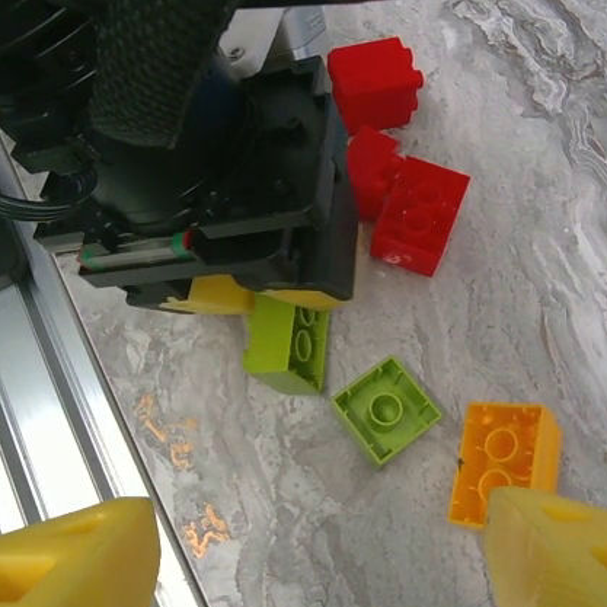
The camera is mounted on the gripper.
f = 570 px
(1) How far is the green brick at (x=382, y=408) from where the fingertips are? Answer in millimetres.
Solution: 135 mm.
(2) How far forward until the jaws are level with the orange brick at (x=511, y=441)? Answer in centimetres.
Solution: 10.1 cm.
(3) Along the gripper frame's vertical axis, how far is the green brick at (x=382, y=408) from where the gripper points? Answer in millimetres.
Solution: Down 62 mm.
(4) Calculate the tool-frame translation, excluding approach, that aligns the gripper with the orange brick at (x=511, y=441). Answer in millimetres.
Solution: Right 73 mm / down 66 mm.
